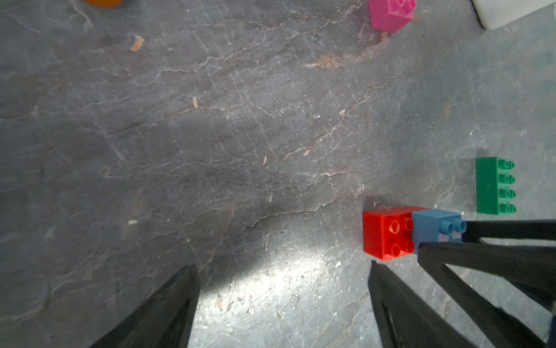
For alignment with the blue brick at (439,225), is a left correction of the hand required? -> no
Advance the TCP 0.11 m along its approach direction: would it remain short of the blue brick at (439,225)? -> no
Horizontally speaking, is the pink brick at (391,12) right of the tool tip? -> yes
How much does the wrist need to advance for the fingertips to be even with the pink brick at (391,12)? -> Looks like 14 cm.
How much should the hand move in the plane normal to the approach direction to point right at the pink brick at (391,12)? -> Move the gripper 9 cm right and 12 cm up.
